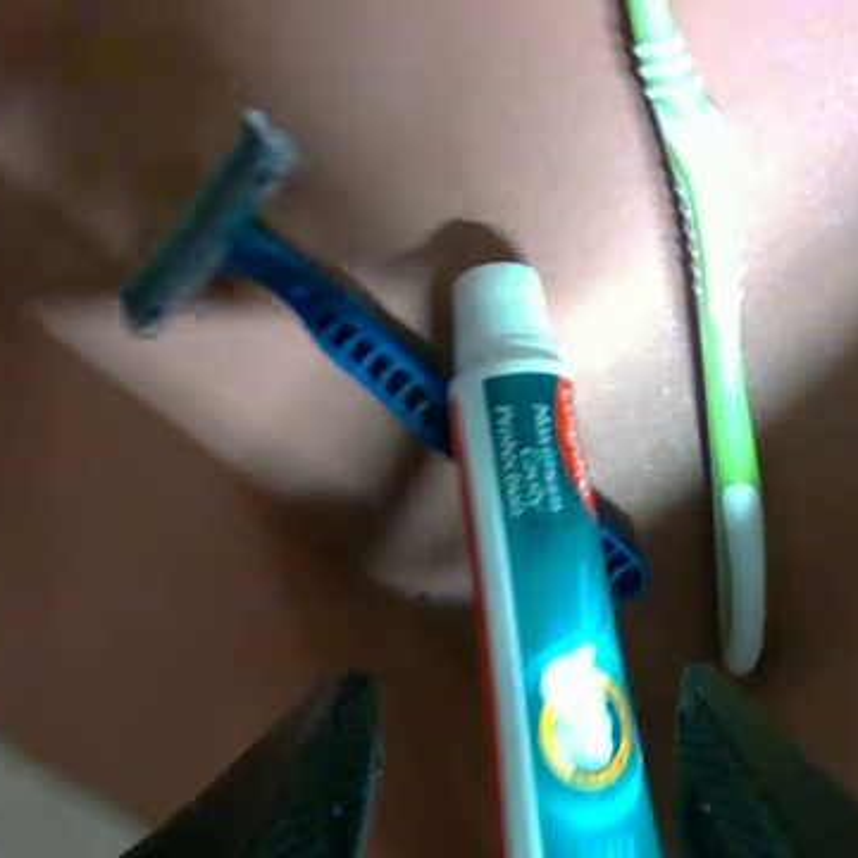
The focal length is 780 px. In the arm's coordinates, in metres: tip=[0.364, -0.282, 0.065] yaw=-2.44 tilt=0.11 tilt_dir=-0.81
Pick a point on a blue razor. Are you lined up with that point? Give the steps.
Blue razor: pixel (218, 241)
Where the gripper would land: (499, 618)
Offset right in the picture ≈ -0.049 m
Offset up in the picture ≈ 0.049 m
Picture right, in the arm's axes = (cos(yaw), sin(yaw)) = (cos(-2.44), sin(-2.44)) = (-0.764, -0.645)
Picture up, in the arm's axes = (-sin(yaw), cos(yaw)) = (0.645, -0.764)
Move = offset right · picture right + offset up · picture up = -0.049 · (-0.764, -0.645) + 0.049 · (0.645, -0.764) = (0.069, -0.006) m
Target = tip + move = (0.364, -0.282) + (0.069, -0.006) = (0.433, -0.288) m
Distance to move = √(0.069² + (-0.006)²) = 0.069 m
Lined up (within 0.02 m)? 0.069 ≥ 0.02, so no
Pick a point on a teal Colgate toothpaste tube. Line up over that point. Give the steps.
Teal Colgate toothpaste tube: pixel (573, 787)
Where the gripper would land: (499, 618)
Offset right in the picture ≈ 0.011 m
Offset up in the picture ≈ -0.018 m
Picture right, in the arm's axes = (cos(yaw), sin(yaw)) = (cos(-2.44), sin(-2.44)) = (-0.764, -0.645)
Picture up, in the arm's axes = (-sin(yaw), cos(yaw)) = (0.645, -0.764)
Move = offset right · picture right + offset up · picture up = 0.011 · (-0.764, -0.645) + (-0.018) · (0.645, -0.764) = (-0.020, 0.007) m
Target = tip + move = (0.364, -0.282) + (-0.020, 0.007) = (0.344, -0.275) m
Distance to move = √((-0.020)² + 0.007²) = 0.021 m
Lined up before the move (within 0.02 m)? 0.021 ≥ 0.02, so no
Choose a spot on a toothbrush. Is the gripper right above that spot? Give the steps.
Toothbrush: pixel (687, 120)
Where the gripper would land: (499, 618)
Offset right in the picture ≈ 0.032 m
Offset up in the picture ≈ 0.069 m
Picture right, in the arm's axes = (cos(yaw), sin(yaw)) = (cos(-2.44), sin(-2.44)) = (-0.764, -0.645)
Picture up, in the arm's axes = (-sin(yaw), cos(yaw)) = (0.645, -0.764)
Move = offset right · picture right + offset up · picture up = 0.032 · (-0.764, -0.645) + 0.069 · (0.645, -0.764) = (0.020, -0.073) m
Target = tip + move = (0.364, -0.282) + (0.020, -0.073) = (0.384, -0.355) m
Distance to move = √(0.020² + (-0.073)²) = 0.076 m
Lined up (within 0.02 m)? 0.076 ≥ 0.02, so no
